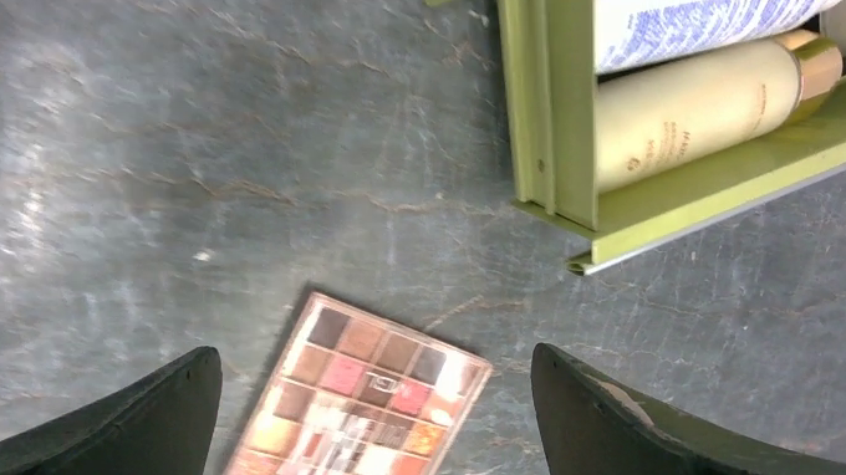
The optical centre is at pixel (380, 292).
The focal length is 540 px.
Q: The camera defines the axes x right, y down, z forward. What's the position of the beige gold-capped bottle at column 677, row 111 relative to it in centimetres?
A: (11.5, -7.0, 20.7)
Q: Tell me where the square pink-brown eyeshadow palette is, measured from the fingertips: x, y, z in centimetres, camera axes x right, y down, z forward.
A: (-0.1, 2.8, 11.1)
